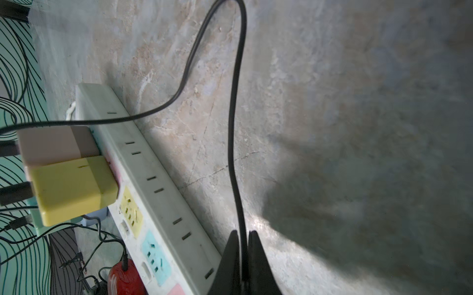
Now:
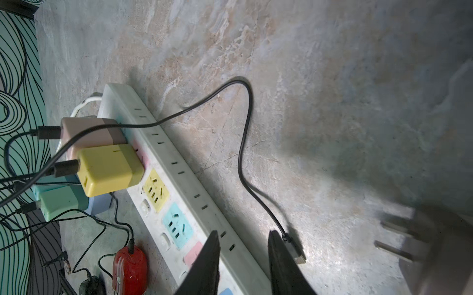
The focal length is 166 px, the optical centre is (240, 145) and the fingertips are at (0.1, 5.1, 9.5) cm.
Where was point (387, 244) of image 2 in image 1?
out of view
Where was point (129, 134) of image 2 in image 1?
[101, 143]
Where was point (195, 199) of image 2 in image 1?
[175, 226]
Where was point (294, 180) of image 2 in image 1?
[301, 211]
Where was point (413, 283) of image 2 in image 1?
out of view
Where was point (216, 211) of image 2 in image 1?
[202, 240]
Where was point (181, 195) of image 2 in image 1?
[156, 222]
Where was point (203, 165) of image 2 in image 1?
[186, 179]
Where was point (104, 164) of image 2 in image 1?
[63, 185]
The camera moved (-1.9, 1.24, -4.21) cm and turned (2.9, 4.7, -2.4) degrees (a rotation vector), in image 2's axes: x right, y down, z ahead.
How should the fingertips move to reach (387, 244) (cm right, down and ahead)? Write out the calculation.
Same point in image 1: out of view, so can't triangulate
Depth by eye: about 10.5 cm
Right of the camera: about 9.3 cm
Down from the camera: about 5.9 cm
From the fingertips = (right, down, depth) - fingertips = (9.3, 5.9, 10.5) - (0.1, 5.1, 9.5) = (9.2, 0.8, 1.0) cm
Between the fingers? no
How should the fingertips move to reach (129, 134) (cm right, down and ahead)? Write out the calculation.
Same point in image 1: (101, 143)
Lens distortion: small
Without the rotation = (101, 143) rotated by (-2.9, -4.7, 2.4) degrees = (76, 145)
Disparity in x = 76 - 129 = -53 px
Pixels from centre = 76 - 240 = -164 px
Depth = (focal length * move right - pixels from centre * move ahead) / disparity = (166 * (-1.9) - (-164) * (-4.21)) / (-53) = (-315.4 - 690.44) / (-53) = -1005.84 / (-53) = 19.0 cm
Right of the camera = (x - centre x) * depth / focal length = (129 - 240) * 19.0 / 166 = -12.7 cm
Down from the camera = (y - centre y) * depth / focal length = (134 - 145) * 19.0 / 166 = -1.3 cm
From the fingertips = (right, down, depth) - fingertips = (-12.7, -1.3, 19.0) - (0.1, 5.1, 9.5) = (-12.8, -6.4, 9.5) cm
Between the fingers? no
